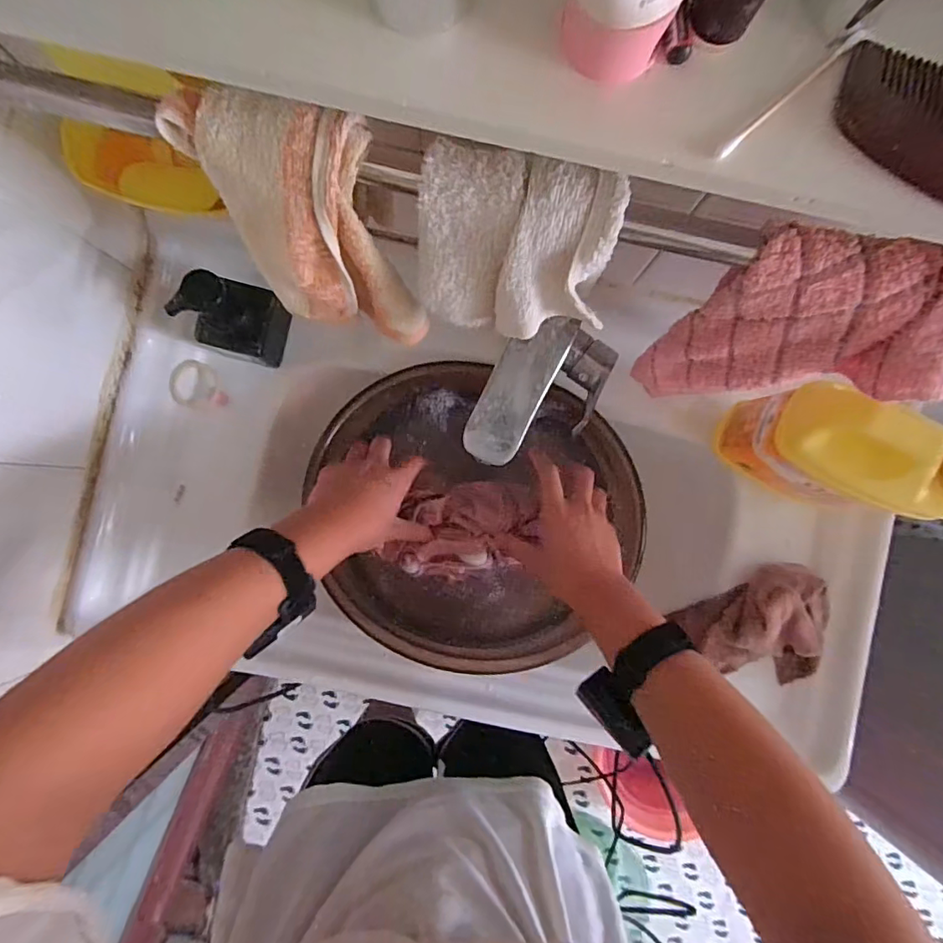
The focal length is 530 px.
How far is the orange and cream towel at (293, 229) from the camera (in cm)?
32.6
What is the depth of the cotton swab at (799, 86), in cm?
19.2
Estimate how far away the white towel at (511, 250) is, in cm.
29.9
